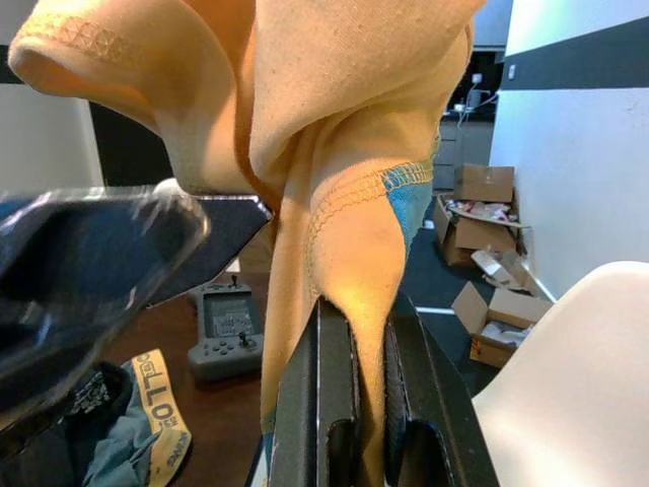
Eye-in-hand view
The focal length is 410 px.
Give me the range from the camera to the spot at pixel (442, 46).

3.1 inches

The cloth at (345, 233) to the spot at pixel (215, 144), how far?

2.1 inches

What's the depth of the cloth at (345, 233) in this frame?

3.4 inches

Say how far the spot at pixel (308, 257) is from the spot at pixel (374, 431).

1.7 inches

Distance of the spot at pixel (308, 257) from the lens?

3.9 inches

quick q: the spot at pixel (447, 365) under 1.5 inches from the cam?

No

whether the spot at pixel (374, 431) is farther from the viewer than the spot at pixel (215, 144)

No

